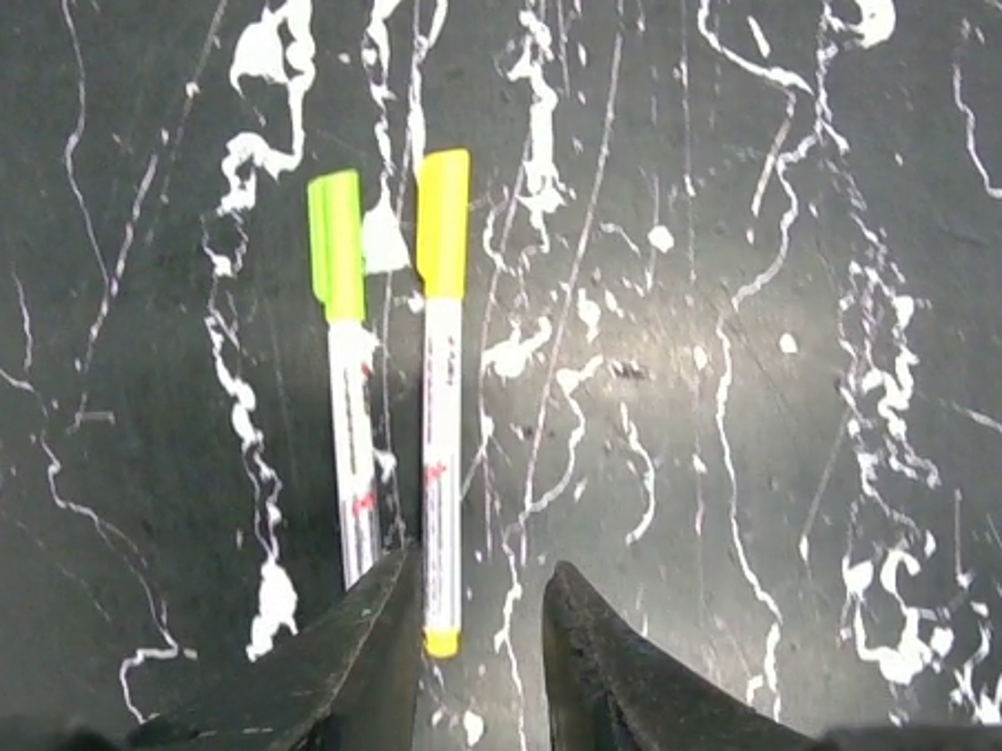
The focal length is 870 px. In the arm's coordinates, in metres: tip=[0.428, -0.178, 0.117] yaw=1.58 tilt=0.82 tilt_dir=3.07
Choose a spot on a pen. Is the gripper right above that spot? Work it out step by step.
Pen: at (444, 182)
Going straight down, the gripper lands at: (458, 513)
Offset right in the image: about -0.004 m
Offset up in the image: about 0.090 m
Image right, in the arm's axes = (cos(yaw), sin(yaw)) = (cos(1.58), sin(1.58)) = (-0.009, 1.000)
Image up, in the arm's axes = (-sin(yaw), cos(yaw)) = (-1.000, -0.009)
Move = offset right * image right + offset up * image up = -0.004 * (-0.009, 1.000) + 0.090 * (-1.000, -0.009) = (-0.090, -0.005) m
New position = tip + move = (0.428, -0.178) + (-0.090, -0.005) = (0.338, -0.183) m
Length of the move = sqrt((-0.090)^2 + (-0.005)^2) = 0.090 m
Lined up (within 0.02 m)? 0.090 >= 0.02, so no
